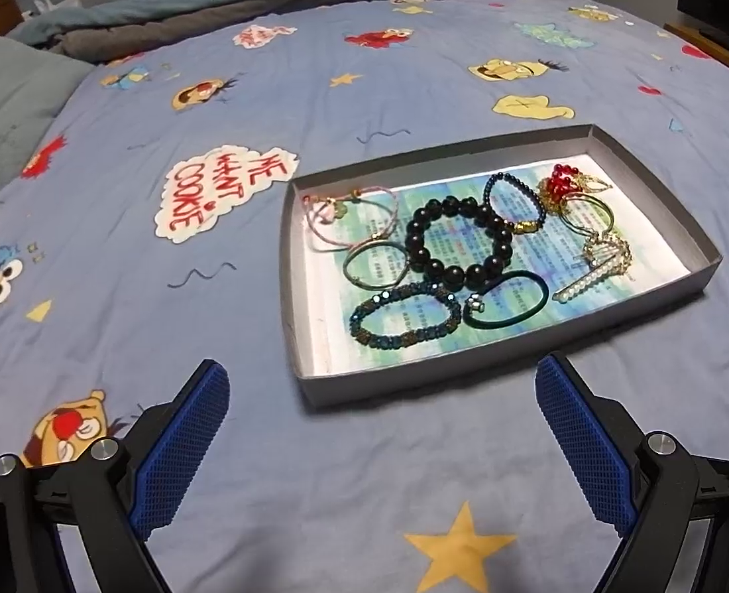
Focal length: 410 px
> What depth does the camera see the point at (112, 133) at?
The depth is 51.4 centimeters.
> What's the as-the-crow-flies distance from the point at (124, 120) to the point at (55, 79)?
Roughly 46.3 centimeters in a straight line.
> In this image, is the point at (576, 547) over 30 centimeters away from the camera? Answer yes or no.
No
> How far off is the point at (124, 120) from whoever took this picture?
Looks like 54.4 centimeters.
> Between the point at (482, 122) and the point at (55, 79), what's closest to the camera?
It looks like the point at (482, 122) is nearer.
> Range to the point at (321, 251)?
31.1 centimeters from the camera.
